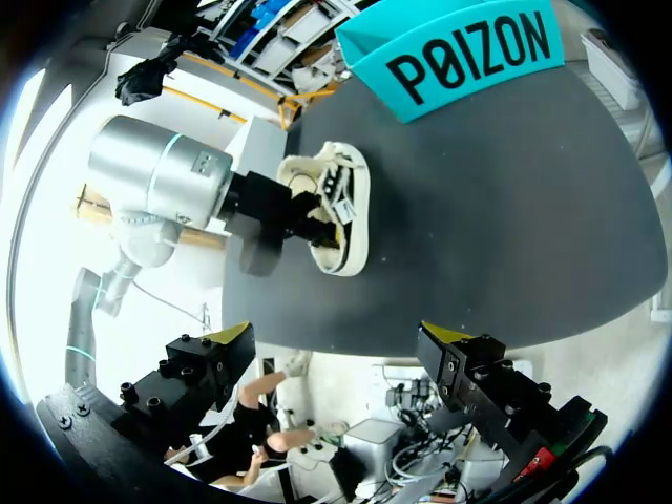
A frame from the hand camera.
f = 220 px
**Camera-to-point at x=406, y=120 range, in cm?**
34.0

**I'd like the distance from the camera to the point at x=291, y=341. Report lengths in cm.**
44.5

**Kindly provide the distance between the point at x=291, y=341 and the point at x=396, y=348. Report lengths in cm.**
24.9

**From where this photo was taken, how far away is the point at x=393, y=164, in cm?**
35.4

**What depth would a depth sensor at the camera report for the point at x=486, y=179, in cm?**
23.9

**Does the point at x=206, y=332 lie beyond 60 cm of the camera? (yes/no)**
Yes

